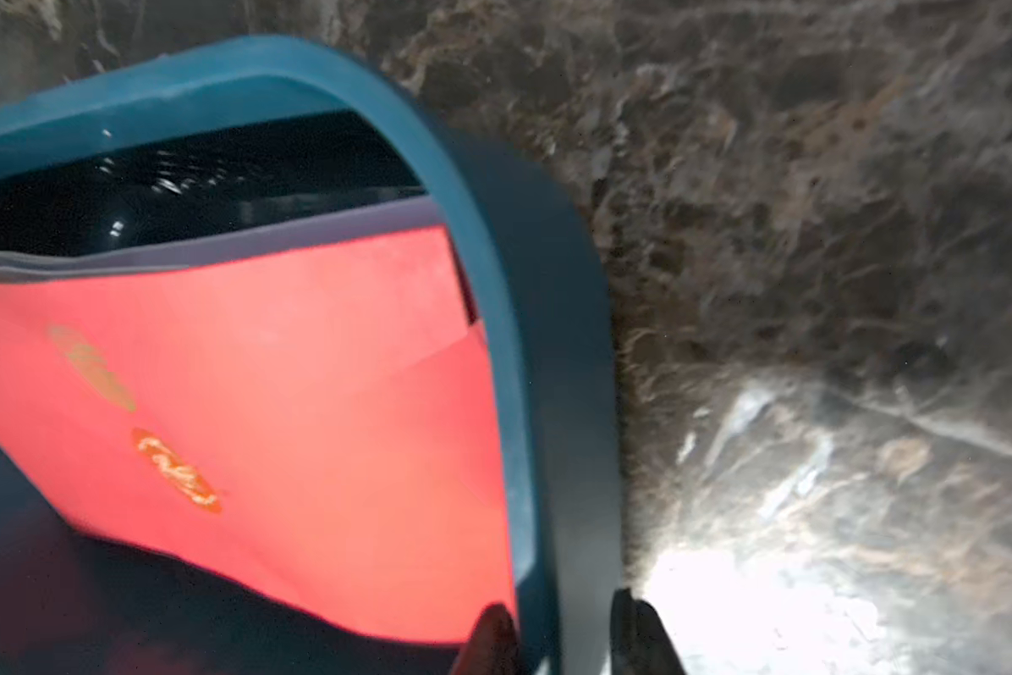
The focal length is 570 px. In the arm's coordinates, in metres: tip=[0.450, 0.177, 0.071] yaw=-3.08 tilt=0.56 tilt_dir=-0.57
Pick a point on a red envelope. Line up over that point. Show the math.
Red envelope: pixel (243, 416)
Going straight down, the gripper lands at: (661, 484)
Offset right in the image ≈ -0.074 m
Offset up in the image ≈ 0.023 m
Image right, in the arm's axes = (cos(yaw), sin(yaw)) = (cos(-3.08), sin(-3.08)) = (-0.998, -0.062)
Image up, in the arm's axes = (-sin(yaw), cos(yaw)) = (0.062, -0.998)
Move = offset right * image right + offset up * image up = -0.074 * (-0.998, -0.062) + 0.023 * (0.062, -0.998) = (0.075, -0.018) m
Target = tip + move = (0.450, 0.177) + (0.075, -0.018) = (0.525, 0.159) m
Length of the move = sqrt(0.075^2 + (-0.018)^2) = 0.077 m
Already lined up (within 0.02 m)? 0.077 >= 0.02, so no
